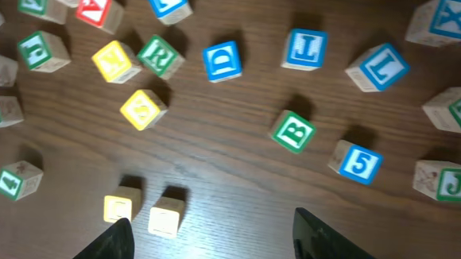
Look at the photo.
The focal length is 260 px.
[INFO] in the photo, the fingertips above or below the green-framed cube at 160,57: below
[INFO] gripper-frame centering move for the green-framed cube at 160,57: 4.3 centimetres left; 4.0 centimetres up
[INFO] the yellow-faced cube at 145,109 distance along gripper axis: 17.0 centimetres
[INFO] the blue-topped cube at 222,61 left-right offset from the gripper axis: 1.5 centimetres right
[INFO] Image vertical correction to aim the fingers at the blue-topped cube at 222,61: up
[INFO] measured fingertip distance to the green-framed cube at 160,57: 19.0 centimetres
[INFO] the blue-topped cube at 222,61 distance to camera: 23.6 centimetres
